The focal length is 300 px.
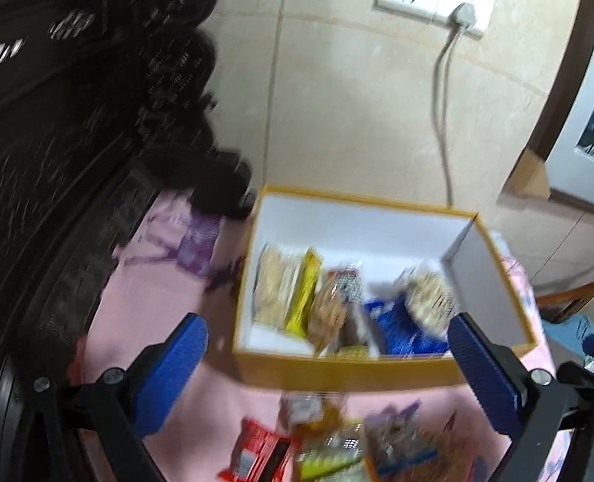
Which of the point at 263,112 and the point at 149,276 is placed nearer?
the point at 149,276

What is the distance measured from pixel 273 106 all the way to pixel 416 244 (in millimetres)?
320

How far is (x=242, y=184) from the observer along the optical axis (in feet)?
1.48

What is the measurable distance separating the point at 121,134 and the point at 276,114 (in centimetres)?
25.2

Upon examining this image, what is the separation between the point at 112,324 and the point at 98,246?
0.10m

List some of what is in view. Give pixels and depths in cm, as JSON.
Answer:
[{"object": "yellow-rimmed white cardboard box", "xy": [340, 374], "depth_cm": 25.2}]

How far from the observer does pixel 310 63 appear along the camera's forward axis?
0.38 m

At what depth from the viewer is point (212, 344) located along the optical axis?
34.5 centimetres

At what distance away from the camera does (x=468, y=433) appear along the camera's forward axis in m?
0.27

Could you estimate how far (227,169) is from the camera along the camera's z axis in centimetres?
43.1

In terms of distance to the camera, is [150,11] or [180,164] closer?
[150,11]

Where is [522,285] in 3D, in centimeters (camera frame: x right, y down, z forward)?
(43.2, 9.3, 44.8)

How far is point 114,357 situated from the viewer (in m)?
0.30

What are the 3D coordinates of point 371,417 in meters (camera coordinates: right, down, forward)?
(0.080, 0.204, 0.289)

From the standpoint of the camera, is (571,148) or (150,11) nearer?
(150,11)

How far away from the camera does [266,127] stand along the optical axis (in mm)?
469

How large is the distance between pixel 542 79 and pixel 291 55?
0.43 metres

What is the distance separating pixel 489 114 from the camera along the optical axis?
1.289ft
